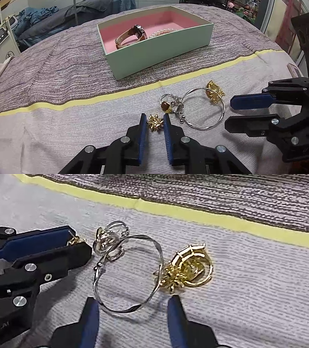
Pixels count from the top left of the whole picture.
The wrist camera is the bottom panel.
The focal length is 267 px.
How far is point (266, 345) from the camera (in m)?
0.104
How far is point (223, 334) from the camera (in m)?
0.117
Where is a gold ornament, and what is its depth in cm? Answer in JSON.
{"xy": [189, 270], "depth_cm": 14.3}
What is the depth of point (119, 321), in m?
0.141
